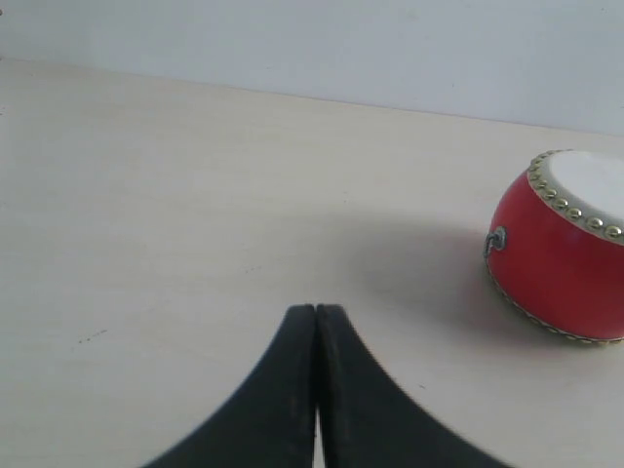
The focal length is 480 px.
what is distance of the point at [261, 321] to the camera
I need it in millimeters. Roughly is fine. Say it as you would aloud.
Three hundred thirty-two millimetres.
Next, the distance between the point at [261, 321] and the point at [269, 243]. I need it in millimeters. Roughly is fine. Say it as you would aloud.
Eighty-four millimetres.
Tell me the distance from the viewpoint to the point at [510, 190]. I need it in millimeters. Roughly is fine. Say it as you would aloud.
Three hundred sixty-three millimetres.
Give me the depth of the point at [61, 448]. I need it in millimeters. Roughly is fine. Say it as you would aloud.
Two hundred forty-nine millimetres.
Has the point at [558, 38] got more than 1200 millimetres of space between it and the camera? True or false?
False.
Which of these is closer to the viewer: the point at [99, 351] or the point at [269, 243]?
The point at [99, 351].
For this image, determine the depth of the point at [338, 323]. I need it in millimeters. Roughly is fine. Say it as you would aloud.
One hundred three millimetres.
